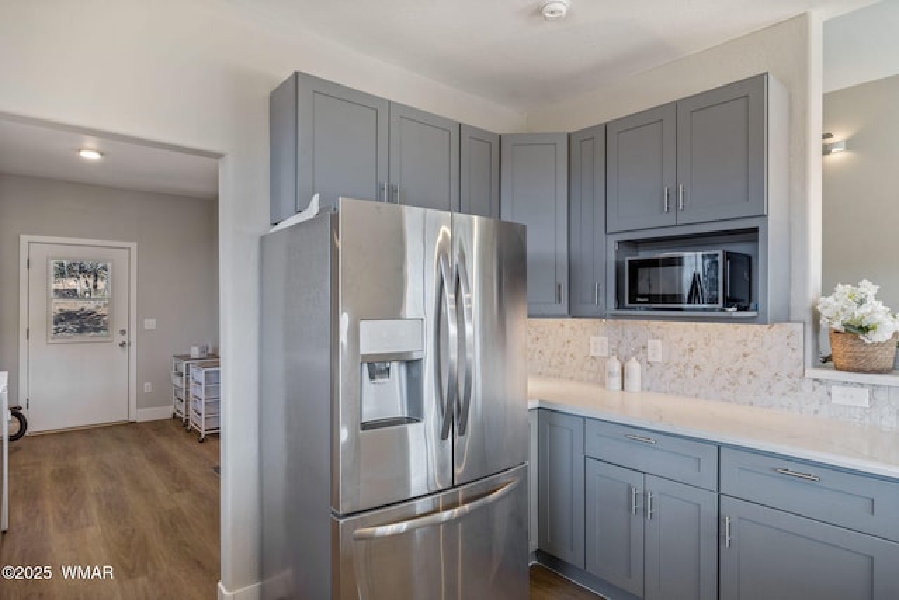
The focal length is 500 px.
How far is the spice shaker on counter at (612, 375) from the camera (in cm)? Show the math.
Edges: (613, 355), (613, 391)
Actual size ~ 21.0 cm
Apparent size = 391 - 355 = 36 px
Distance = focal length * actual size / apparent size = 500 * 21.0 / 36 = 291.7 cm
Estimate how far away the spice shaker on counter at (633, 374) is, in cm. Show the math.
Edges: (632, 356), (632, 392)
Actual size ~ 20.6 cm
Apparent size = 392 - 356 = 36 px
Distance = focal length * actual size / apparent size = 500 * 20.6 / 36 = 286.1 cm
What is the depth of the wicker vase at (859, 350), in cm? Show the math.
Edges: (830, 346), (896, 352)
Actual size ~ 27.8 cm
Apparent size = sqrt((896 - 830)**2 + (352 - 346)**2) = 66 px
Distance = focal length * actual size / apparent size = 500 * 27.8 / 66 = 210.6 cm
